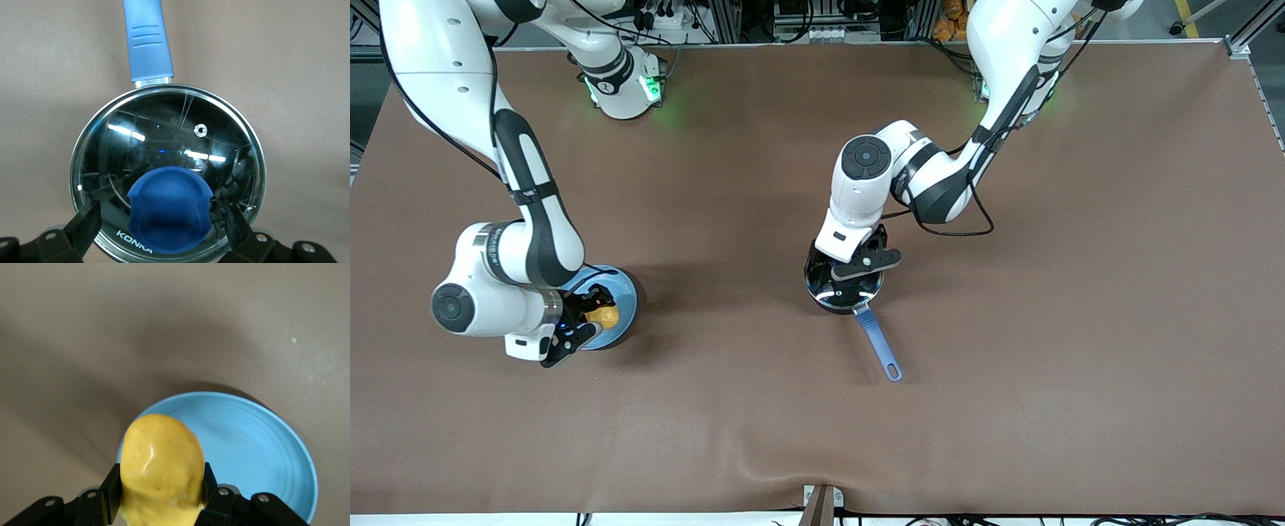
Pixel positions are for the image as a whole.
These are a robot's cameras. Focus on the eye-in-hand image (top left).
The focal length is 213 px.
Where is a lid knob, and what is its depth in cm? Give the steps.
Location: (170, 208)
Opposite edges: (130, 210), (209, 210)
Size in the image = 209 − 130 = 79 px
Real size ≈ 5.1 cm
Distance from the camera = focal length × real size ÷ size in the image = 213 × 5.1 ÷ 79 = 13.8 cm
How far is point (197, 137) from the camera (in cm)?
18.4
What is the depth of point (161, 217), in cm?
14.0
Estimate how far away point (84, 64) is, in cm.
25.4
